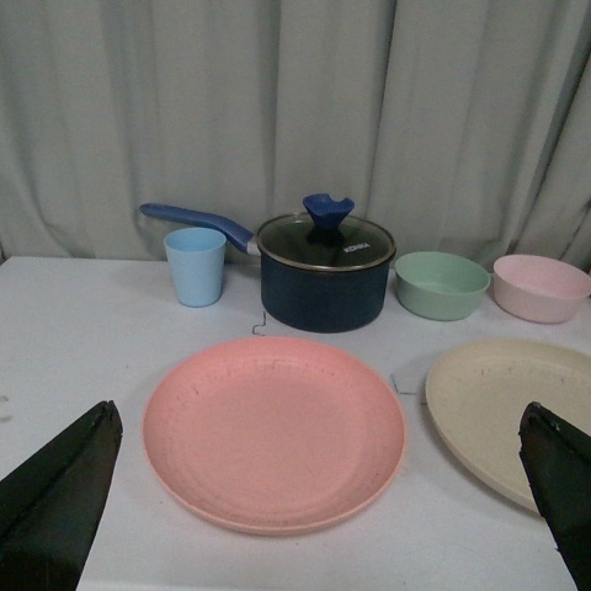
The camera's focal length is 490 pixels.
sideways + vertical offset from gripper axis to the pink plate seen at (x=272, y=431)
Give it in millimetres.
Shift it 2 mm left and 252 mm down.
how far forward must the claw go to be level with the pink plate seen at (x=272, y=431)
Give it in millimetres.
Roughly 247 mm ahead of the tips.
